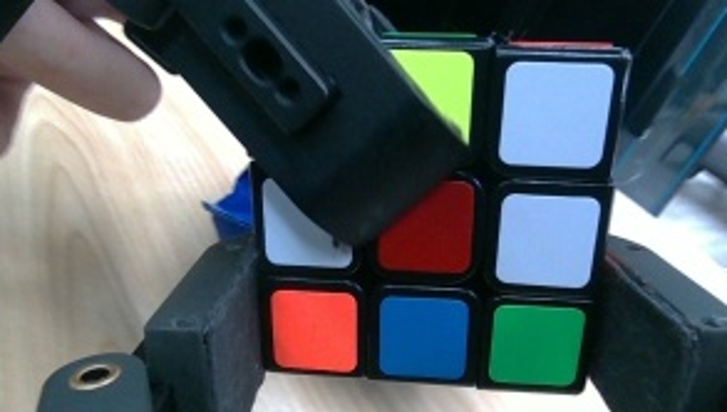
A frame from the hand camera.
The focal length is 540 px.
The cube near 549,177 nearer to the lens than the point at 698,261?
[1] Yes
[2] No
1
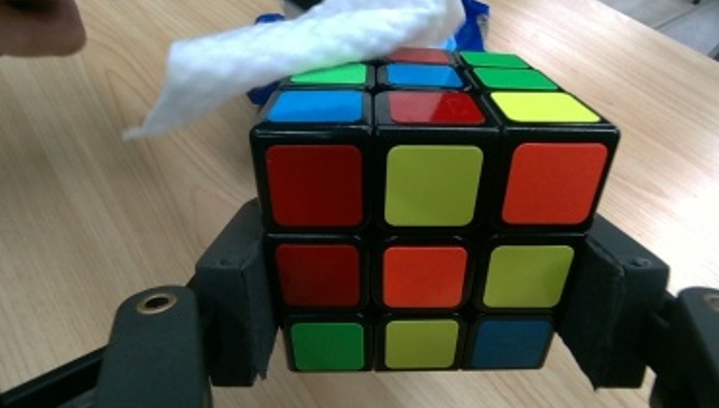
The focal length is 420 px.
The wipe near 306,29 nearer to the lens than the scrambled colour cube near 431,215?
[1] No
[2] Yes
1
